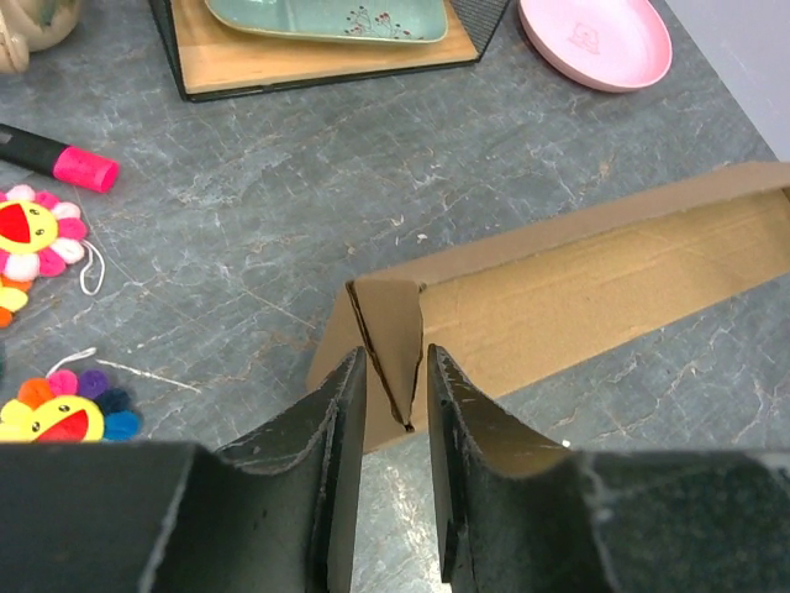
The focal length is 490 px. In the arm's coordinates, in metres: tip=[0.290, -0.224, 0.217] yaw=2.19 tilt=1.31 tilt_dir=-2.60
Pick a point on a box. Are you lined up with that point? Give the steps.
Box: pixel (522, 303)
Where the gripper would land if lowered vertically: (377, 381)
Error right in the picture ≈ 0.061 m
Error up in the picture ≈ 0.036 m
Picture right, in the arm's axes = (cos(yaw), sin(yaw)) = (cos(2.19), sin(2.19)) = (-0.580, 0.814)
Picture up, in the arm's axes = (-sin(yaw), cos(yaw)) = (-0.814, -0.580)
Move = error right · picture right + error up · picture up = 0.061 · (-0.580, 0.814) + 0.036 · (-0.814, -0.580) = (-0.065, 0.029) m
Target = tip + move = (0.290, -0.224) + (-0.065, 0.029) = (0.225, -0.195) m
Distance to move = √((-0.065)² + 0.029²) = 0.071 m
Lined up (within 0.02 m)? 0.071 ≥ 0.02, so no
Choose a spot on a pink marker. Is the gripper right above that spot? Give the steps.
Pink marker: pixel (72, 166)
Where the gripper would land if lowered vertically: (377, 381)
Error right in the picture ≈ -0.188 m
Error up in the picture ≈ 0.178 m
Picture right, in the arm's axes = (cos(yaw), sin(yaw)) = (cos(2.19), sin(2.19)) = (-0.580, 0.814)
Picture up, in the arm's axes = (-sin(yaw), cos(yaw)) = (-0.814, -0.580)
Move = error right · picture right + error up · picture up = -0.188 · (-0.580, 0.814) + 0.178 · (-0.814, -0.580) = (-0.036, -0.256) m
Target = tip + move = (0.290, -0.224) + (-0.036, -0.256) = (0.254, -0.480) m
Distance to move = √((-0.036)² + (-0.256)²) = 0.259 m
Lined up (within 0.02 m)? 0.259 ≥ 0.02, so no
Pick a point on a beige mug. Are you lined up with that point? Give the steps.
Beige mug: pixel (33, 25)
Where the gripper would land if lowered vertically: (377, 381)
Error right in the picture ≈ -0.226 m
Error up in the picture ≈ 0.272 m
Picture right, in the arm's axes = (cos(yaw), sin(yaw)) = (cos(2.19), sin(2.19)) = (-0.580, 0.814)
Picture up, in the arm's axes = (-sin(yaw), cos(yaw)) = (-0.814, -0.580)
Move = error right · picture right + error up · picture up = -0.226 · (-0.580, 0.814) + 0.272 · (-0.814, -0.580) = (-0.090, -0.342) m
Target = tip + move = (0.290, -0.224) + (-0.090, -0.342) = (0.200, -0.566) m
Distance to move = √((-0.090)² + (-0.342)²) = 0.354 m
Lined up (within 0.02 m)? 0.354 ≥ 0.02, so no
